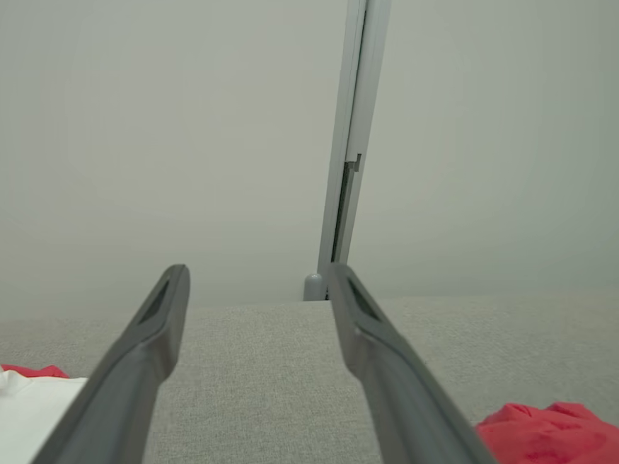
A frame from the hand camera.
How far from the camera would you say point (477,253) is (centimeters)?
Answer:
86.1
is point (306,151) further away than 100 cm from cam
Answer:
no
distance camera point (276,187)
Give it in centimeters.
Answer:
69.0
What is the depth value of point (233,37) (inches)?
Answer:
22.7
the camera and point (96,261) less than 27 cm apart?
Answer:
no
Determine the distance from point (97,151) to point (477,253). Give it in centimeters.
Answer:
84.0
